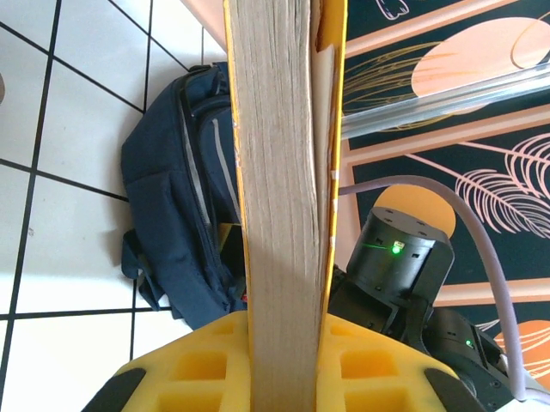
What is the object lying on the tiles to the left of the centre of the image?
It is a dark blue bag that resembles a backpack.

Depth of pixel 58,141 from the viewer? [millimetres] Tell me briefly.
The camera is separated from pixel 58,141 by 263 mm.

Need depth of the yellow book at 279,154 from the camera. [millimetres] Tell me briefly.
The camera sees the yellow book at 279,154 at a depth of 62 mm.

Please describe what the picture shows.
The picture shows a yellow gripper at the edge of a thick book with yellow covers, with a dark blue bag on white tiles to the left and black equipment with green lights in front of a patterned surface to the right.

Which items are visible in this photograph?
A yellow gripper, a thick book, a dark blue bag, a black device with green lights, a cable and a tiled floor are visible.

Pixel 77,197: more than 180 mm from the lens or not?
yes

